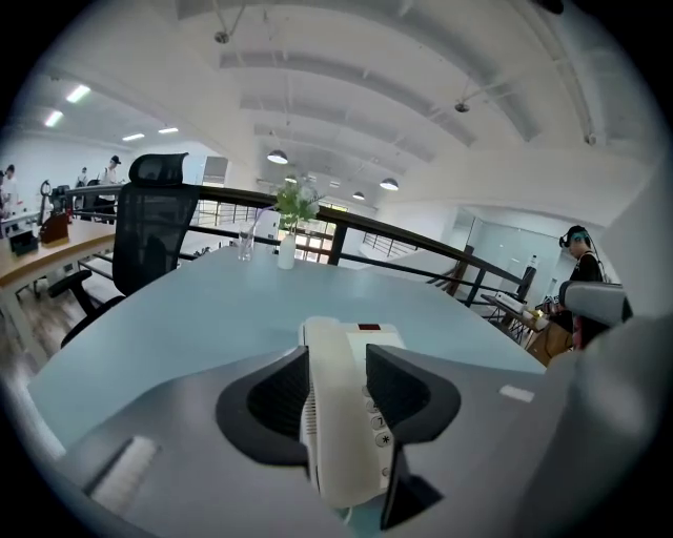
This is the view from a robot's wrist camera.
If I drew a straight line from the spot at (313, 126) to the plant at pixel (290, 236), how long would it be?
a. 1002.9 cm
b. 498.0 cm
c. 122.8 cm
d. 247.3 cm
b. 498.0 cm
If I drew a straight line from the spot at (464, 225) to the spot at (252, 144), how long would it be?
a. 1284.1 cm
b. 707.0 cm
b. 707.0 cm
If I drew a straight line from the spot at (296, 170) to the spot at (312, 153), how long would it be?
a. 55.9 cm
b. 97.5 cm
b. 97.5 cm
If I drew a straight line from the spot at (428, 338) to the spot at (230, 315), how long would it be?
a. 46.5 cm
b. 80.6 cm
a. 46.5 cm
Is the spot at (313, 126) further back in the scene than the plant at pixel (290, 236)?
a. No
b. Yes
b. Yes
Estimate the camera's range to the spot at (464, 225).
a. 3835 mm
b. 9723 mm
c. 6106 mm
a. 3835 mm
